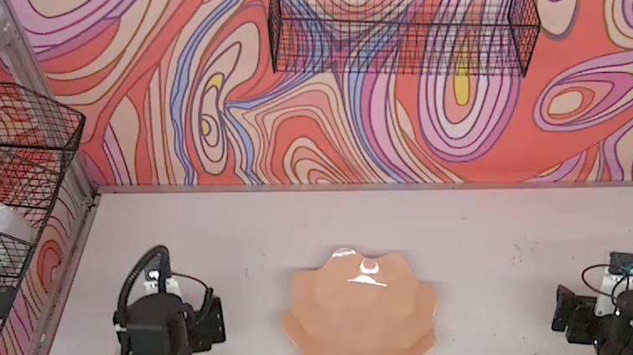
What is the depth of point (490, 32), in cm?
104.0
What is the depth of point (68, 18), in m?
0.99
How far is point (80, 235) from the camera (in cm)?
121.6
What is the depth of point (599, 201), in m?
1.26
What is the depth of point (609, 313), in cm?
85.8
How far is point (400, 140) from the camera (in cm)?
120.4
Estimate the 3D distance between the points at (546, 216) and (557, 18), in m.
0.38
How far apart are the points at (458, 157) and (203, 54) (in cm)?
52.3
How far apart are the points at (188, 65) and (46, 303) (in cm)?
49.6
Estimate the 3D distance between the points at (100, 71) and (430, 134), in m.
0.61
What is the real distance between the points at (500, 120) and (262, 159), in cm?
47.3
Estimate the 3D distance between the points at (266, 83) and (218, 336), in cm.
48.6
